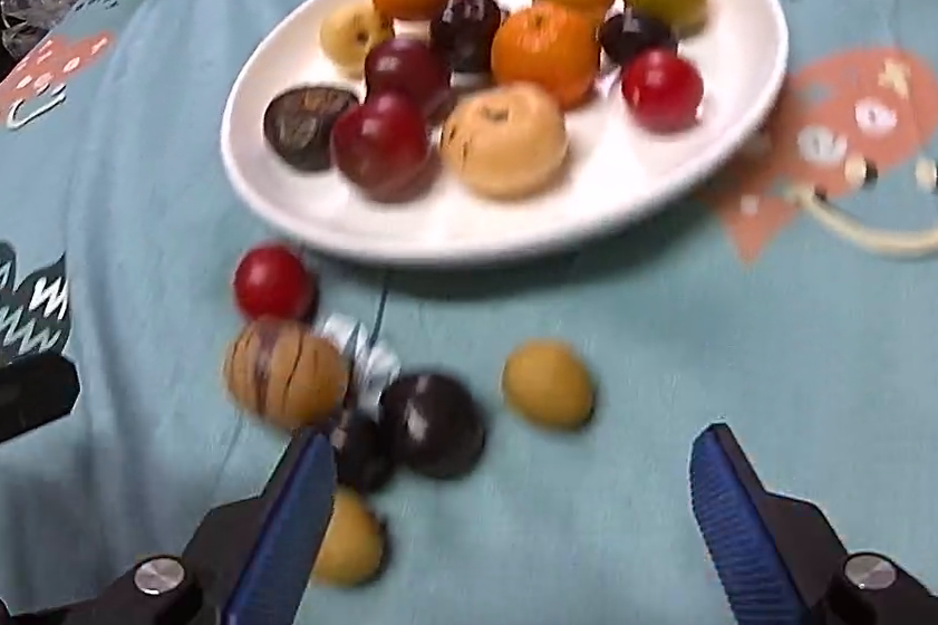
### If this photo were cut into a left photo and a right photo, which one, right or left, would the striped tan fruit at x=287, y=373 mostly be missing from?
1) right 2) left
1

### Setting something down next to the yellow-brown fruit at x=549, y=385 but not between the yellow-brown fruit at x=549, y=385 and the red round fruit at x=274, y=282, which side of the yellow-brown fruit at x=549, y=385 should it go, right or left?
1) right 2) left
1

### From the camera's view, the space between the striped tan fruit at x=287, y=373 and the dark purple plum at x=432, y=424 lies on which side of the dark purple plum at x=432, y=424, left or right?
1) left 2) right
1

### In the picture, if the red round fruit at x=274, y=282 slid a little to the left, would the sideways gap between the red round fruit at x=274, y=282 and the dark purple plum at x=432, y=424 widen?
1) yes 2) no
1

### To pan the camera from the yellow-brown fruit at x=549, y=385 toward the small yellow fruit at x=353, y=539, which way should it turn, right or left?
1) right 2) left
2

